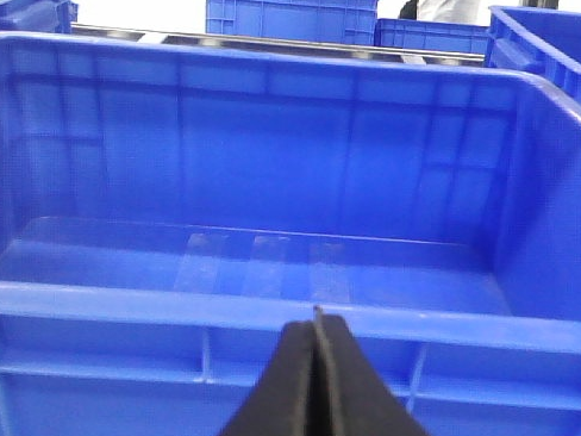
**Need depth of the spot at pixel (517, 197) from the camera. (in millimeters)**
That's 425 millimeters.

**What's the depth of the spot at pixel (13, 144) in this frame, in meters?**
The spot at pixel (13, 144) sits about 0.454 meters away.

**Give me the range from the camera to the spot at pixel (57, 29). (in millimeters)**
Depth: 644 millimeters.

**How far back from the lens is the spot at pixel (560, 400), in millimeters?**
Approximately 188 millimeters.

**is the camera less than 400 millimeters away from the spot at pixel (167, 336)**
Yes

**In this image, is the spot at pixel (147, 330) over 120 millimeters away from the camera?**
Yes

